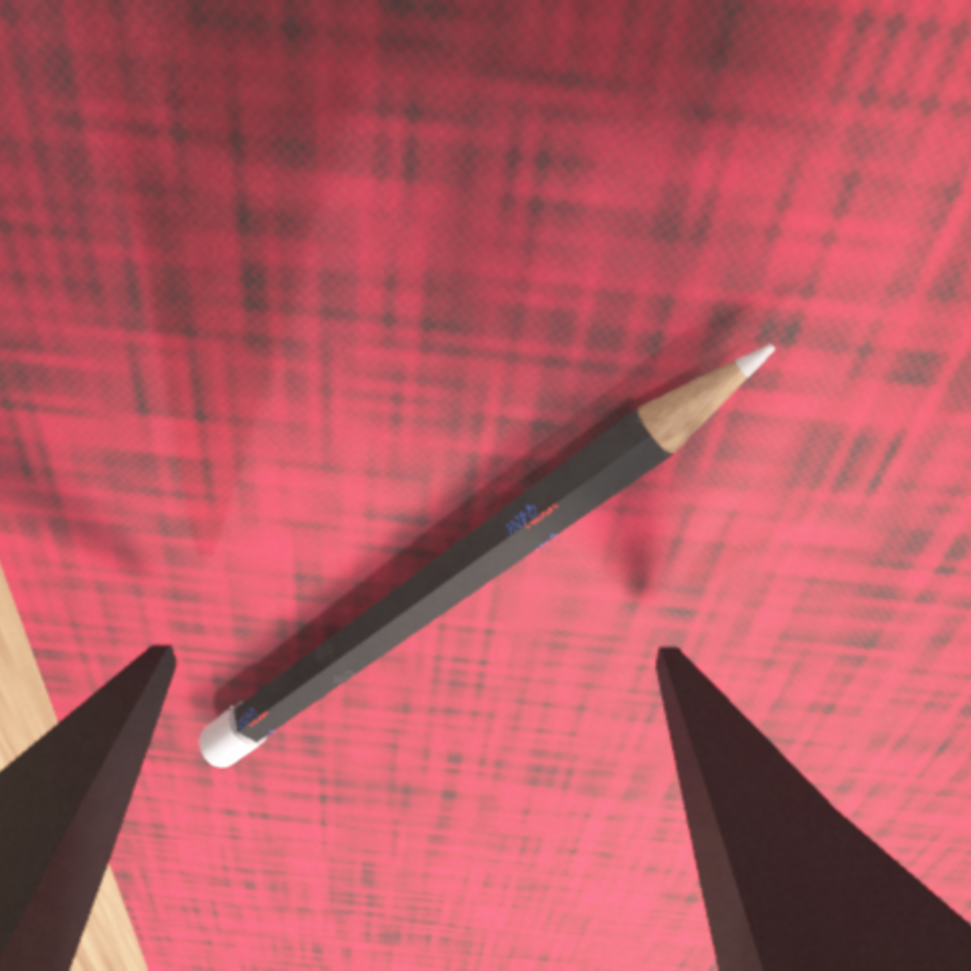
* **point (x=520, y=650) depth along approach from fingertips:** 0.008 m
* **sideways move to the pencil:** Right: 0.010 m
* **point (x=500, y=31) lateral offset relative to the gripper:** Right: 0.011 m
